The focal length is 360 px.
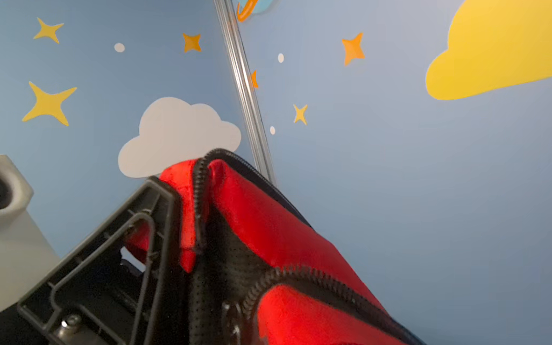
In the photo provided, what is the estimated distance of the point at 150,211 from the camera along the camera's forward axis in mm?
149

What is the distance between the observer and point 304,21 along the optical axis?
747 millimetres

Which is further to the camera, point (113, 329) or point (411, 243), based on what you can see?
point (411, 243)

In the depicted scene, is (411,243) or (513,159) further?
(411,243)

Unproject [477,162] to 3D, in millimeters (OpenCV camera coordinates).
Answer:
(299, -16, 545)

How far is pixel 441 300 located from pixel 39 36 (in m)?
0.905

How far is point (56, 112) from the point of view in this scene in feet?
2.345

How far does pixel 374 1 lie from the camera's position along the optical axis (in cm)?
60.9

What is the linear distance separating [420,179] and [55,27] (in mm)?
772

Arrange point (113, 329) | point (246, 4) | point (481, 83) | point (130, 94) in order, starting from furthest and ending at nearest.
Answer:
point (246, 4), point (130, 94), point (481, 83), point (113, 329)

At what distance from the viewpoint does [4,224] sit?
178 millimetres

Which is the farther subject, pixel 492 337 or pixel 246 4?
pixel 246 4

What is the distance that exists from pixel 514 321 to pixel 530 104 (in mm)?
308

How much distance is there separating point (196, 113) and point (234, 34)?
0.227 m

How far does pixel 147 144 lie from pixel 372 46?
521 mm

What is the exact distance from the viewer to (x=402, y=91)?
0.610 m

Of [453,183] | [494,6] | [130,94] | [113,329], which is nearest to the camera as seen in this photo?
[113,329]

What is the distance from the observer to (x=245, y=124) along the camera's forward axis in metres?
0.971

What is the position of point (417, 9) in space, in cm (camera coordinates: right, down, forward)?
(21.9, -23.9, 55.4)

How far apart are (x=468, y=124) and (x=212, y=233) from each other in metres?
0.511

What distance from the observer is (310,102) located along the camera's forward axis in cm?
79.5

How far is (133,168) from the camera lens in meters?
0.795

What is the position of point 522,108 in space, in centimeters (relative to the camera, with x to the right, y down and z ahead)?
(32.4, -8.0, 48.1)
